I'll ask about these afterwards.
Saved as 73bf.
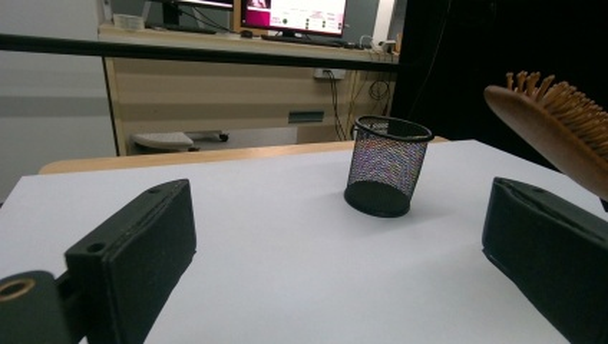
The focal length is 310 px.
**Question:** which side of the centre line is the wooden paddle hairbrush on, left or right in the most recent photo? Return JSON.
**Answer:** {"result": "right"}

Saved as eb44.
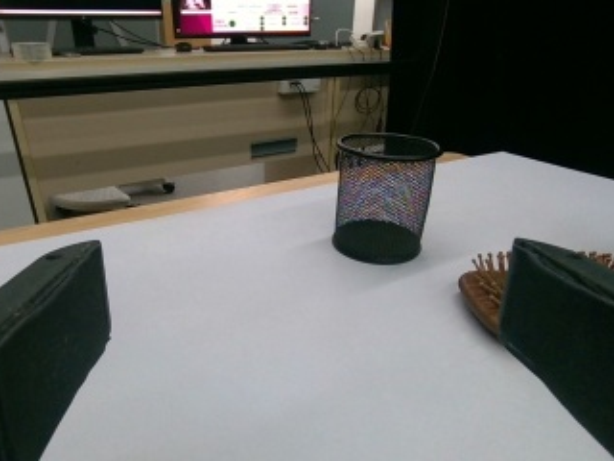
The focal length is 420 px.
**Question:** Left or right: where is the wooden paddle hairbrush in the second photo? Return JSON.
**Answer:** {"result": "right"}

